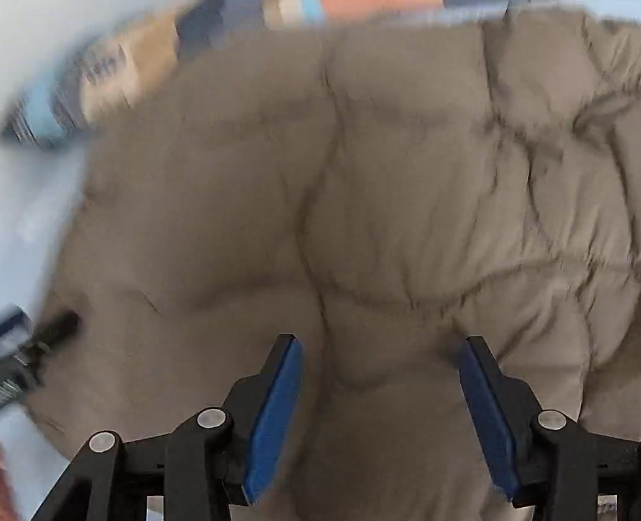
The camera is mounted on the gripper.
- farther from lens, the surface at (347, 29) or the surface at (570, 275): The surface at (347, 29).
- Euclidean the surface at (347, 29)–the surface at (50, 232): 61.6 cm.
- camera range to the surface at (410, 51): 18.3 cm.
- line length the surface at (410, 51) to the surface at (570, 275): 14.2 cm.
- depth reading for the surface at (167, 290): 15.6 cm.
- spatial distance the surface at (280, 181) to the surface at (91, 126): 79.3 cm.
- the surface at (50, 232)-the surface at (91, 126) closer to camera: The surface at (50, 232).
